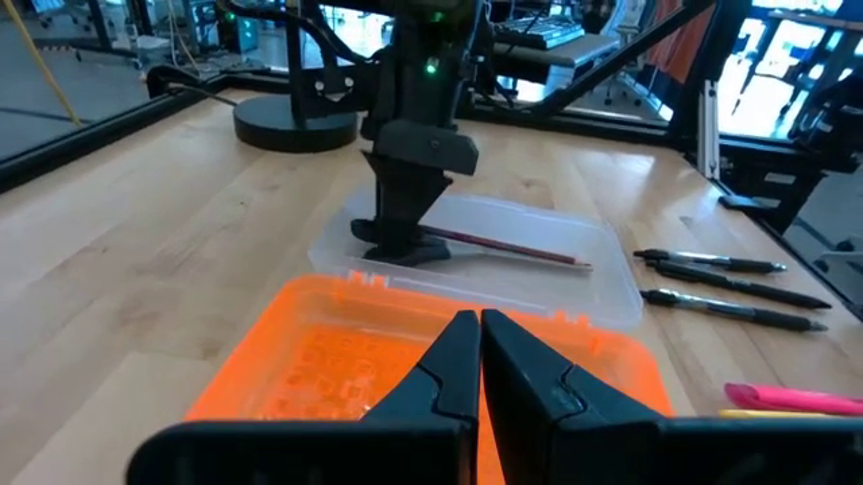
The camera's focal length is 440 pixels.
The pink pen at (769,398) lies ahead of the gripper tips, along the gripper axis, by 11 cm.
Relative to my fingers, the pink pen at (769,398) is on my right.
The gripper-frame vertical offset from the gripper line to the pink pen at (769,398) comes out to 11 cm down.
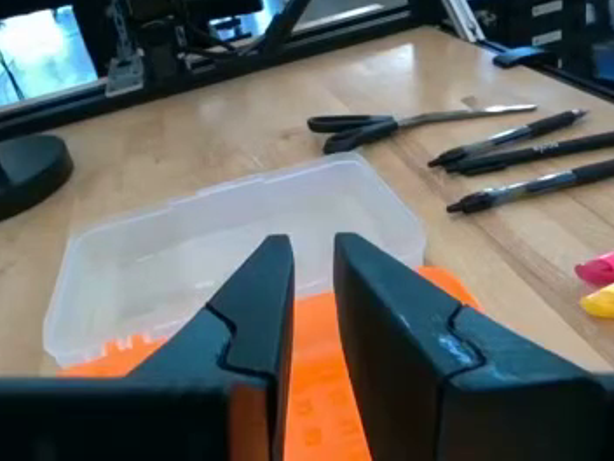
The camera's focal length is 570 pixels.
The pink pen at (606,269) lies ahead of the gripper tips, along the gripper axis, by 16 cm.
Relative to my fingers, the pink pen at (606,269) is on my right.
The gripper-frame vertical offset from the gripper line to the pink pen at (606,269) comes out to 10 cm down.
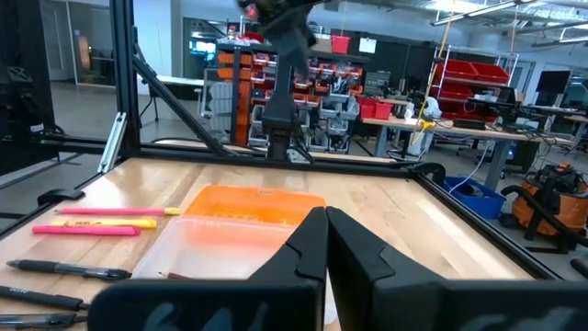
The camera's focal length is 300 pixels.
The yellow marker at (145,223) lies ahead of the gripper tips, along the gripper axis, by 28 cm.
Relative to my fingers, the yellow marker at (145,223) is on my left.
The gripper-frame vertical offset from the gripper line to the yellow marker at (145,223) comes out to 17 cm down.
